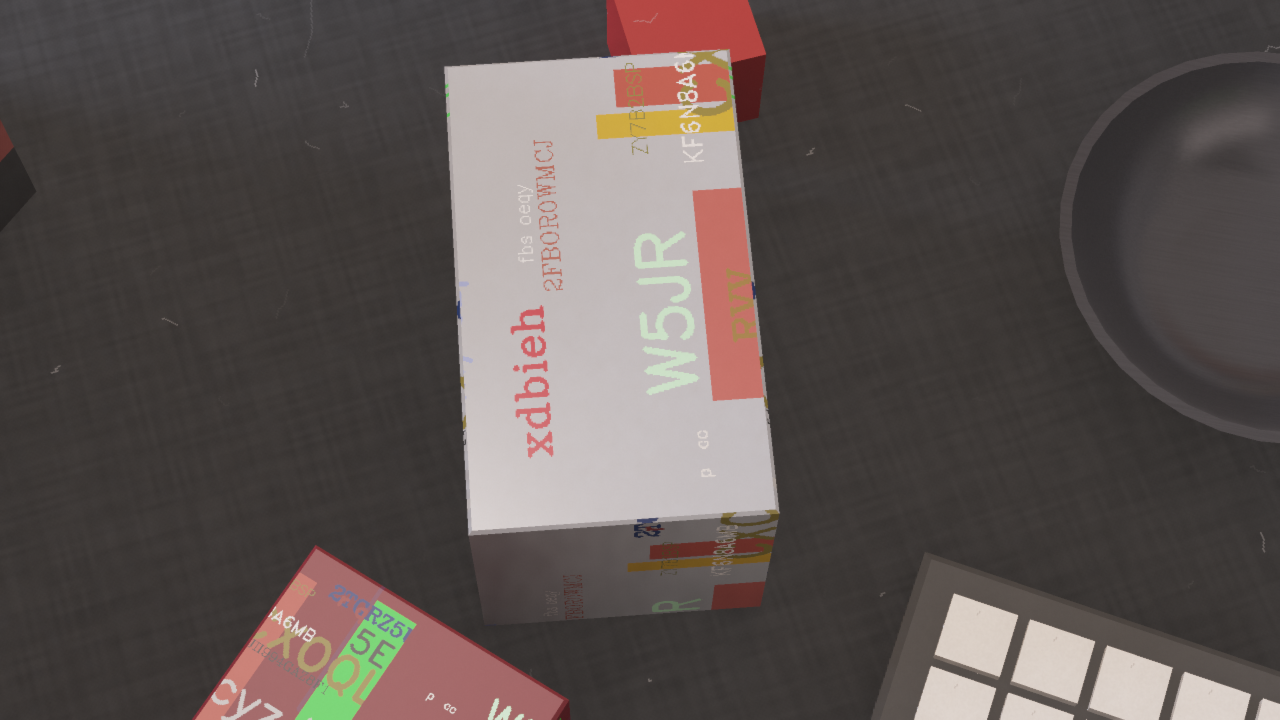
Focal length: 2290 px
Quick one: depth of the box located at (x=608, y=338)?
Its depth is about 51 cm.
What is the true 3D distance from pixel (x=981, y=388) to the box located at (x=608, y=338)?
approx 12 cm
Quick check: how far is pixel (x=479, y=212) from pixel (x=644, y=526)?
Looks like 8 cm.
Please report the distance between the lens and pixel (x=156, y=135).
I'd estimate 61 cm.
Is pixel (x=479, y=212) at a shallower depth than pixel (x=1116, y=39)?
yep
